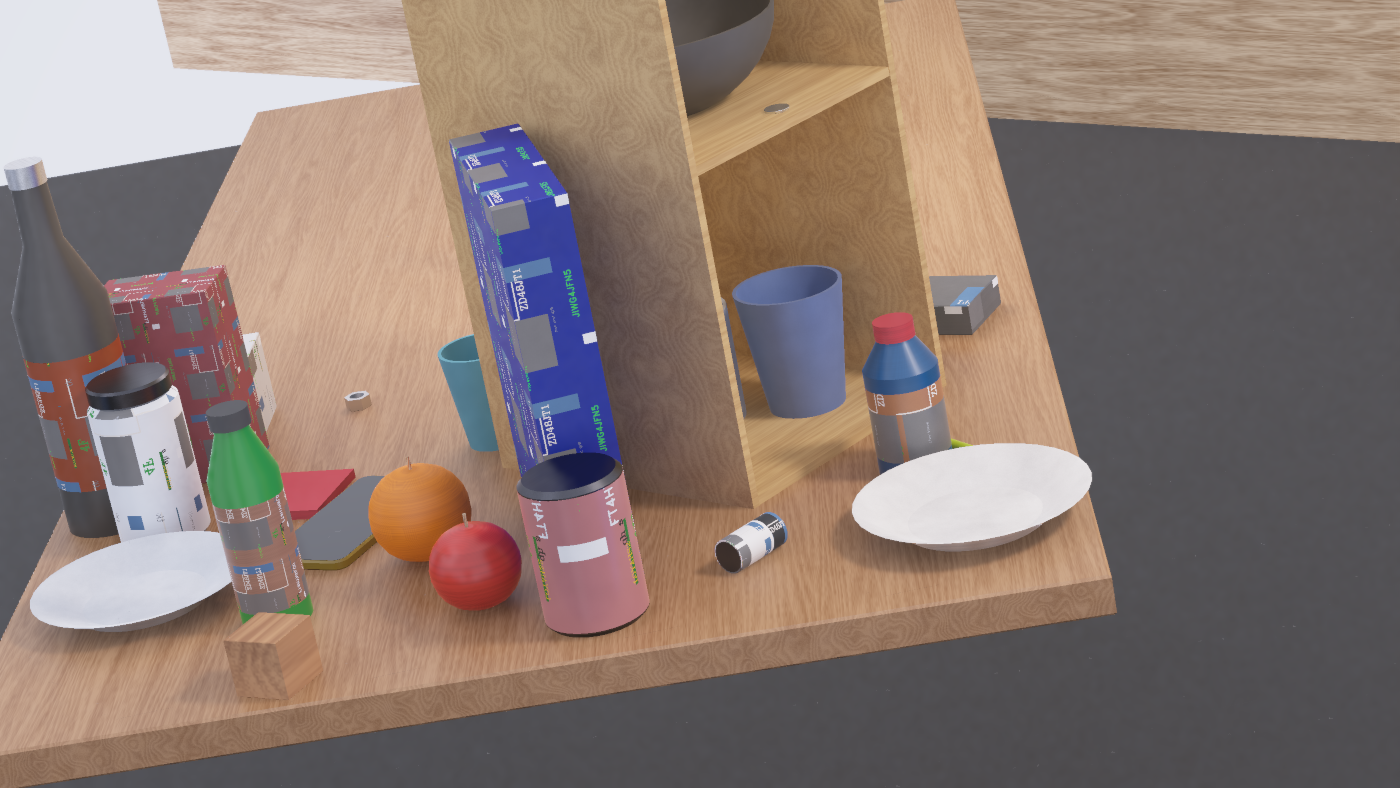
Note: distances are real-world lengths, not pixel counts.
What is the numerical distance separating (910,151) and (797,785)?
3.382 feet

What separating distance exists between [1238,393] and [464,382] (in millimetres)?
2426

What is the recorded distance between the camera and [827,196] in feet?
8.382

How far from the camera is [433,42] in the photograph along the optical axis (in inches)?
95.55

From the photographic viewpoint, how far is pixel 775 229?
2.605m

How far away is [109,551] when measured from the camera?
249.8 centimetres

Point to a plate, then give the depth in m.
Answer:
(972, 495), 2.338 m

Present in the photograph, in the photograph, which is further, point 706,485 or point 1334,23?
point 1334,23

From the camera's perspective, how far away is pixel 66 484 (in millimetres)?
2572

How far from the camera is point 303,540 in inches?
97.45

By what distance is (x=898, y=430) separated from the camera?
93.60 inches

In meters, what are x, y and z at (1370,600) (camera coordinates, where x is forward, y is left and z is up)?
(4.089, -0.841, -0.259)

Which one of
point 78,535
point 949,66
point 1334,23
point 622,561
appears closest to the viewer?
point 622,561

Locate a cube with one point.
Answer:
(273, 656)

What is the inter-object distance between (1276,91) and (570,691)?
3.891 meters

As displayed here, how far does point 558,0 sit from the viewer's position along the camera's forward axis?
232.4cm

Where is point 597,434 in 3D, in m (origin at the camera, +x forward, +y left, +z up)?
(2.272, 0.071, -0.028)

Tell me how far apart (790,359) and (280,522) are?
1.401 feet

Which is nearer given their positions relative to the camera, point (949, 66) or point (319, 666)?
point (319, 666)
